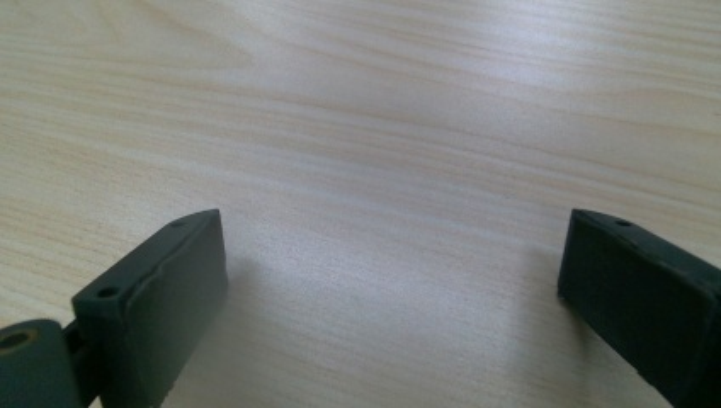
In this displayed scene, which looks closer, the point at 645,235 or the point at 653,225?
the point at 645,235

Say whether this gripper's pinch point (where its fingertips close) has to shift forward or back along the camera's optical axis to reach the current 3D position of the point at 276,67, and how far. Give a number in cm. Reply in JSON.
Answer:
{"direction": "forward", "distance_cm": 2.3}

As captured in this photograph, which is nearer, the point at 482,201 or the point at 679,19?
the point at 482,201

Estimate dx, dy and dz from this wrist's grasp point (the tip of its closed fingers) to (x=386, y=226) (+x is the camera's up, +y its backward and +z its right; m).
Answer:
(0.000, 0.005, -0.001)

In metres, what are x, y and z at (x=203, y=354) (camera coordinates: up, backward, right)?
(-0.036, -0.087, -0.037)

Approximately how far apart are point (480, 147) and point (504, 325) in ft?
0.181

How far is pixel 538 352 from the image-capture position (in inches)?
3.68

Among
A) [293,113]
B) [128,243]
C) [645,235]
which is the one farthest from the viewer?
[293,113]

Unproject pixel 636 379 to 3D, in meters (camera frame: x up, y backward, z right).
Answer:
(-0.040, -0.083, 0.062)

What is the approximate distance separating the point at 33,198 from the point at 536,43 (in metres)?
0.178

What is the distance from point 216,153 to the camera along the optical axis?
0.388ft

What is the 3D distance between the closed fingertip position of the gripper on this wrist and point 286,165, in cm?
3.7

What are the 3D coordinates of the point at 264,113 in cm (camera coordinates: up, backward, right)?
(3.1, -12.6, -3.3)

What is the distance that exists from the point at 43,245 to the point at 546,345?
0.140 meters

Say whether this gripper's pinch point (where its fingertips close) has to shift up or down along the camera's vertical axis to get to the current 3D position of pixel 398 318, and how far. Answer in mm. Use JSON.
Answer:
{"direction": "down", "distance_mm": 24}

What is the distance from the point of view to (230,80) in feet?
0.436

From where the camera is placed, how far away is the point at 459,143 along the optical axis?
120 mm

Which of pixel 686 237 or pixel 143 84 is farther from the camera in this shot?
pixel 143 84

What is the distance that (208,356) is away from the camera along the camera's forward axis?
0.087m

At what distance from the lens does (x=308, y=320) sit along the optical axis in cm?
9.7

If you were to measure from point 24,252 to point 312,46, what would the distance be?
11.2 centimetres

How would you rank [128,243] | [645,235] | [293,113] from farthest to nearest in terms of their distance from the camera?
1. [293,113]
2. [128,243]
3. [645,235]

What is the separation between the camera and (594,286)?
0.075 meters

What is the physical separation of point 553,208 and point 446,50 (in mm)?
70

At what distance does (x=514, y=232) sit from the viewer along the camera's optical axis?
10.7 cm

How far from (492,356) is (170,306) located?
0.076 metres

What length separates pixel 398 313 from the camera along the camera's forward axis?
0.320 feet
